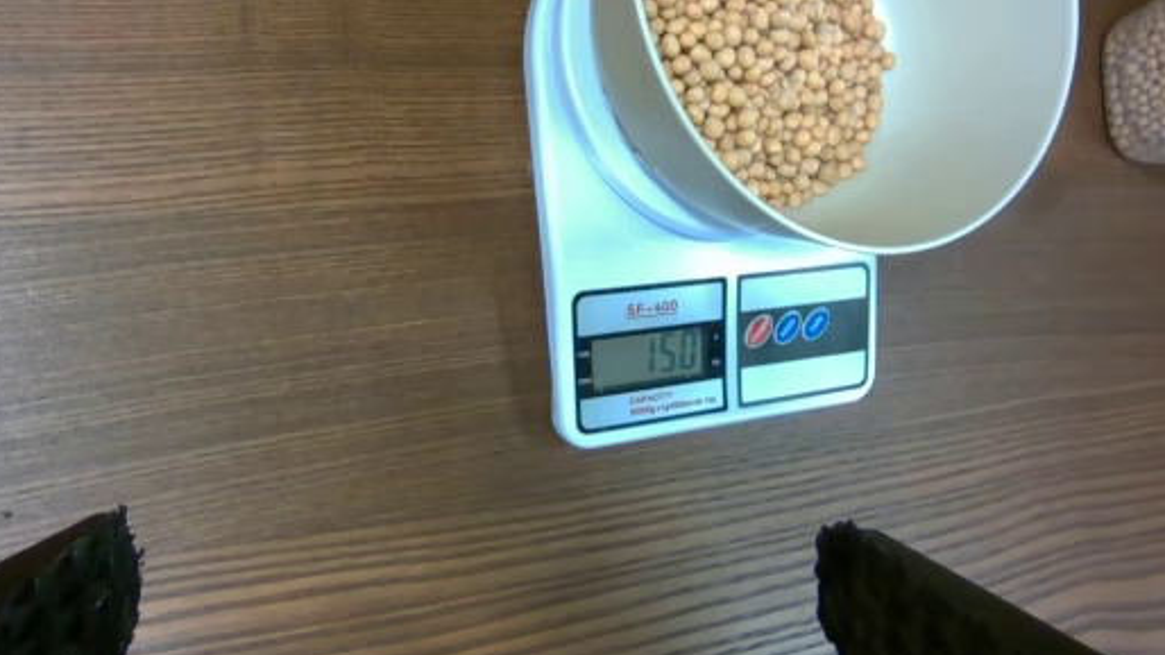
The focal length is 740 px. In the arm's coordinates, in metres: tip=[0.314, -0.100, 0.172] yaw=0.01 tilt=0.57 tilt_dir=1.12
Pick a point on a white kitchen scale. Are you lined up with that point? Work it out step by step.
White kitchen scale: pixel (708, 316)
Where the gripper would land: (356, 410)
Offset right in the picture: about 0.136 m
Offset up in the picture: about 0.037 m
Picture right, in the arm's axes = (cos(yaw), sin(yaw)) = (cos(0.01), sin(0.01)) = (1.000, 0.010)
Picture up, in the arm's axes = (-sin(yaw), cos(yaw)) = (-0.010, 1.000)
Move = offset right * picture right + offset up * picture up = 0.136 * (1.000, 0.010) + 0.037 * (-0.010, 1.000) = (0.136, 0.038) m
Goal = tip + move = (0.314, -0.100) + (0.136, 0.038) = (0.450, -0.062) m
Distance to move = sqrt(0.136^2 + 0.038^2) = 0.141 m
Lined up (within 0.02 m)? 0.141 >= 0.02, so no
